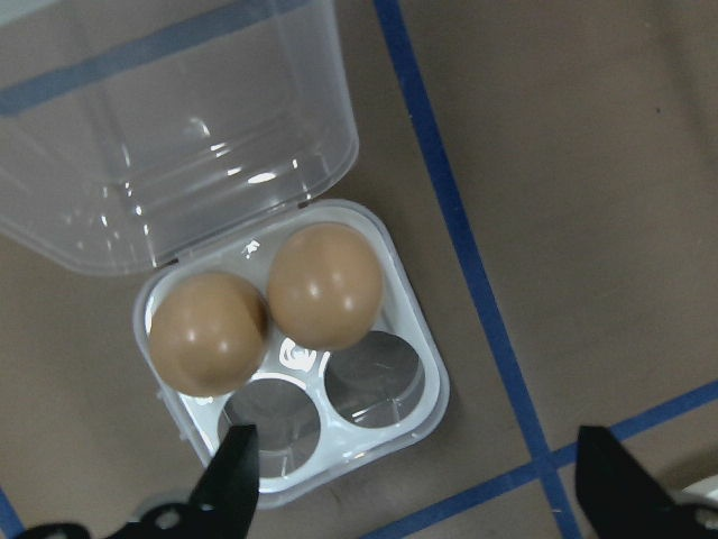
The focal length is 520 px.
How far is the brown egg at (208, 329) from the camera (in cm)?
17.5
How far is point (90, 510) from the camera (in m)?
0.235
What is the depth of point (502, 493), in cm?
25.2
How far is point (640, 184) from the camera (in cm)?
23.7
